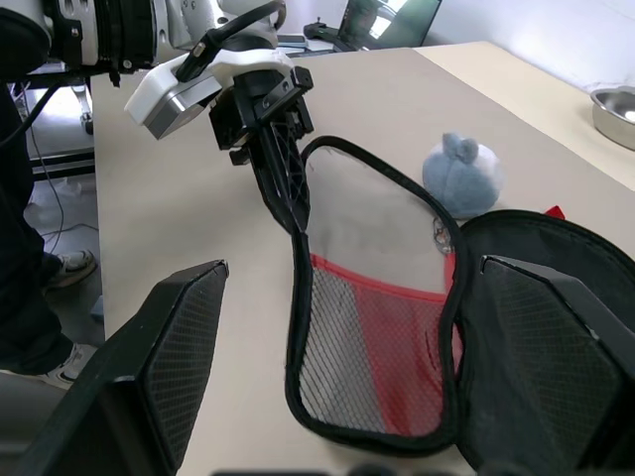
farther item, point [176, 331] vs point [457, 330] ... Point [457, 330].
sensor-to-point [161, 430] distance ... 64 millimetres.
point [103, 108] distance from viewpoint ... 504 millimetres.
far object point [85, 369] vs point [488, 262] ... Point [488, 262].
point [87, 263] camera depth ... 1174 millimetres.
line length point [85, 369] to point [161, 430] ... 16 millimetres.
